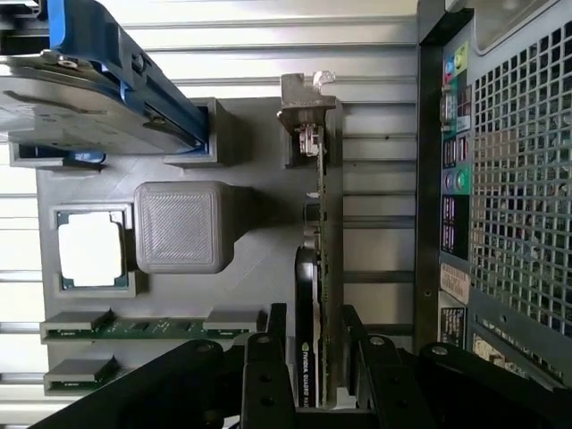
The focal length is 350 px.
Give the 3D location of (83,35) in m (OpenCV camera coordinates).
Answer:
(-0.051, -0.046, 0.087)

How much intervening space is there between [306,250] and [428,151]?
0.113 m

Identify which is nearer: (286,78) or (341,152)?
(286,78)

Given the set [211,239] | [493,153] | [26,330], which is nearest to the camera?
[211,239]

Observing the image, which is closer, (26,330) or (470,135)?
(470,135)

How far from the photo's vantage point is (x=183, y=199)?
0.105 m

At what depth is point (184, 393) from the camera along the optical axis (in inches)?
3.53

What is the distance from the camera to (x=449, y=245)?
8.67 inches

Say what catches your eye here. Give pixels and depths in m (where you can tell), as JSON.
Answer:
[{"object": "square pale processor", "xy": [89, 248], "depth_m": 0.237}, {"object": "gpu", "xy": [330, 222]}, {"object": "grey holder", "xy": [258, 241], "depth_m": 0.248}, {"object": "silver hard drive", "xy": [72, 98], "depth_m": 0.118}, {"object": "glossy black cooler", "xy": [307, 294], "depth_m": 0.173}]

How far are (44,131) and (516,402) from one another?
0.213 metres

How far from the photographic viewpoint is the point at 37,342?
0.875ft

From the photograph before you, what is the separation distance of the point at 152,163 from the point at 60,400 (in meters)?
0.200

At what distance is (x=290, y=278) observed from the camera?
24.9cm

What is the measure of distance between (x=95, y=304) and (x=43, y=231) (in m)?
0.065

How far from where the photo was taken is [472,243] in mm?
191

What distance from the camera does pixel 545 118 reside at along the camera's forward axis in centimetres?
13.3

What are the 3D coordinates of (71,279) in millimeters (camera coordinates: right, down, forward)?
(-148, 42, 240)

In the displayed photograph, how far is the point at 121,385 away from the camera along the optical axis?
8.3cm
